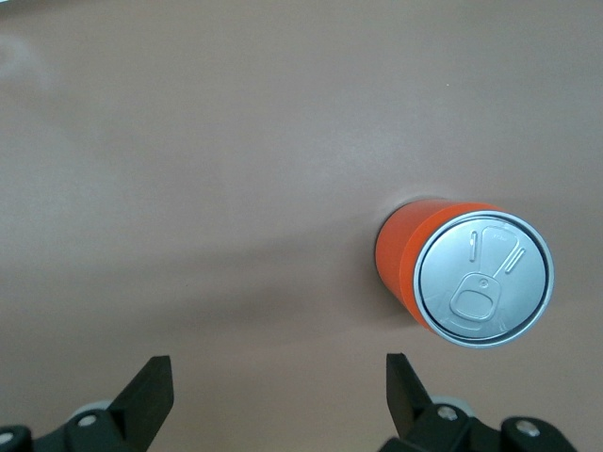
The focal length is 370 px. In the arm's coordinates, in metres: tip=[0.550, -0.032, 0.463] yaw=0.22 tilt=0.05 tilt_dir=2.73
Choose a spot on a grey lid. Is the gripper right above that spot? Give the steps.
Grey lid: pixel (484, 267)
Going straight down, the gripper lands at: (307, 239)
Gap right in the picture ~ 0.213 m
Gap up in the picture ~ -0.013 m
Picture right, in the arm's axes = (cos(yaw), sin(yaw)) = (cos(0.22), sin(0.22)) = (0.976, 0.218)
Picture up, in the arm's axes = (-sin(yaw), cos(yaw)) = (-0.218, 0.976)
Move = gap right * picture right + gap up * picture up = 0.213 * (0.976, 0.218) + (-0.013) * (-0.218, 0.976) = (0.211, 0.034) m
Target = tip + move = (0.550, -0.032) + (0.211, 0.034) = (0.761, 0.002) m
Distance to move = sqrt(0.211**2 + 0.034**2) = 0.214 m
Lined up (within 0.02 m)? 0.214 >= 0.02, so no
